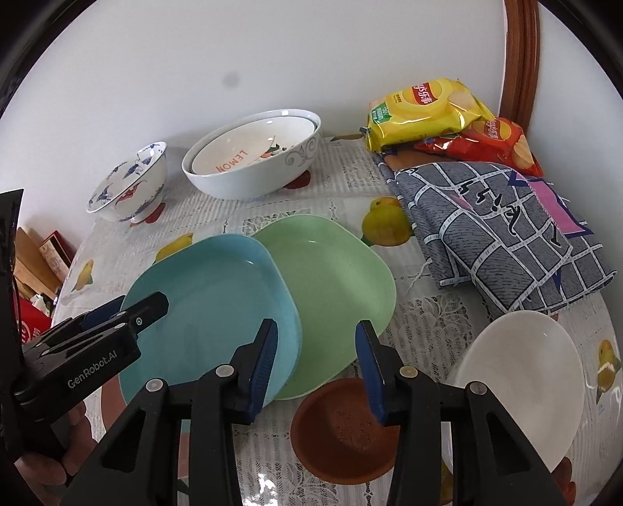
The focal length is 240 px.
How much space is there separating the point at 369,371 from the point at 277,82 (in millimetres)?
423

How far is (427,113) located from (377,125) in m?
0.073

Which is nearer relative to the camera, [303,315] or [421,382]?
[421,382]

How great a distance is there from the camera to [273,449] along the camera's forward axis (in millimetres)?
136

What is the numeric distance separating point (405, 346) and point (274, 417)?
0.373 ft

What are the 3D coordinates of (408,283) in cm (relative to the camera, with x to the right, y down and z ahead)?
(8.0, 1.6, 19.9)

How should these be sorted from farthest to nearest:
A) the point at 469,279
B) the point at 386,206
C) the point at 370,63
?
the point at 370,63, the point at 386,206, the point at 469,279

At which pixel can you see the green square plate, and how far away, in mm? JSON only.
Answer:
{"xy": [335, 288], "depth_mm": 204}

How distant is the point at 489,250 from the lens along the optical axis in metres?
0.139

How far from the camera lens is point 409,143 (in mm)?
303

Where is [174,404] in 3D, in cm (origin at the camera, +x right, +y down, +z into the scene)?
(-4.8, 4.7, 6.0)

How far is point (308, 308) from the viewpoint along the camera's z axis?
0.195 m

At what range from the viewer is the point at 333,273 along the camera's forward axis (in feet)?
0.698

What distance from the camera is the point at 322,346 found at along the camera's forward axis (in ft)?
0.565

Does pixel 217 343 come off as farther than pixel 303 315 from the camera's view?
No

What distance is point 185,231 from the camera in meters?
0.282

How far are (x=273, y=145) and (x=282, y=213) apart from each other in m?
0.164

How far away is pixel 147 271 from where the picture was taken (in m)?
0.169
